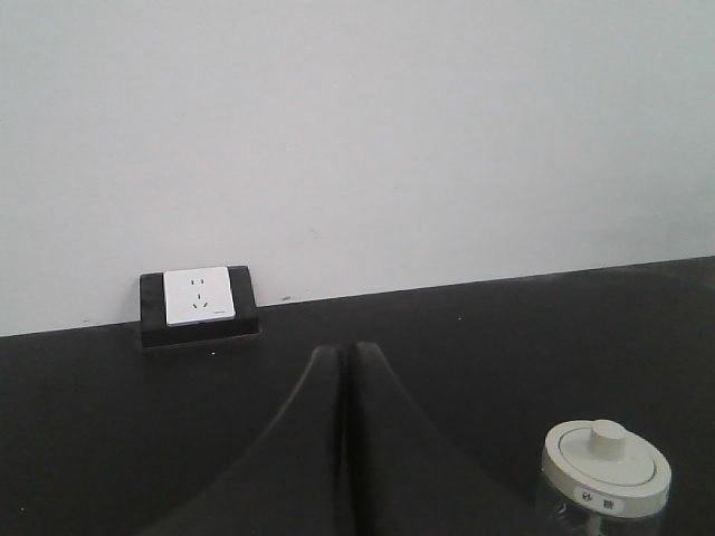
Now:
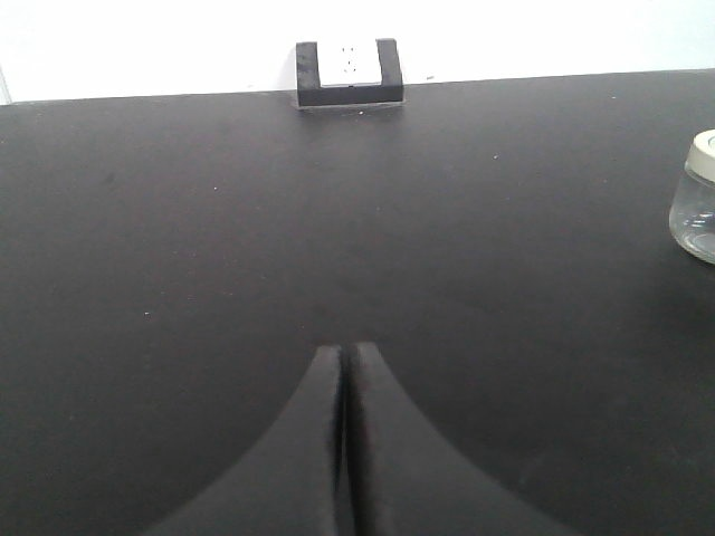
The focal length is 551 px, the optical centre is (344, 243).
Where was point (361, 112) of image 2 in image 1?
[213, 352]
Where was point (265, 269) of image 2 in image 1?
out of view
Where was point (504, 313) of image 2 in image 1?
out of view
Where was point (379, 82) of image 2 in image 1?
[232, 315]
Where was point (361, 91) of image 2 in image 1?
[213, 326]
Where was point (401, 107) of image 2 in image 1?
[257, 340]
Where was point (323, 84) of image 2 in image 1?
[170, 322]
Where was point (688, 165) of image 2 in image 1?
[545, 471]
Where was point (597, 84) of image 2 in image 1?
[442, 300]
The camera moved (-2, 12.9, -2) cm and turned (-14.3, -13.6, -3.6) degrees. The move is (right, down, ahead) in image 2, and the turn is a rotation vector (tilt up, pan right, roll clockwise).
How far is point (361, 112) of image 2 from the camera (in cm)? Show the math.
In image 1: (213, 352)
Lens distortion: small
Corrected for the turn = (213, 352) rotated by (14.3, 13.6, 3.6) degrees = (346, 207)
Shift in y = 207 - 112 = 95 px
Pixels from centre = 207 - 243 = -36 px
Depth = (focal length × move down - pixels from centre × move ahead) / shift = (551 × 12.9 - (-36) × (-2)) / 95 = (7107.9 - 72) / 95 = 7035.9 / 95 = 74.1 cm
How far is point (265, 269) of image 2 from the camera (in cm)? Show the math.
In image 1: out of view, so can't triangulate
Estimated depth ≈ 41.9 cm
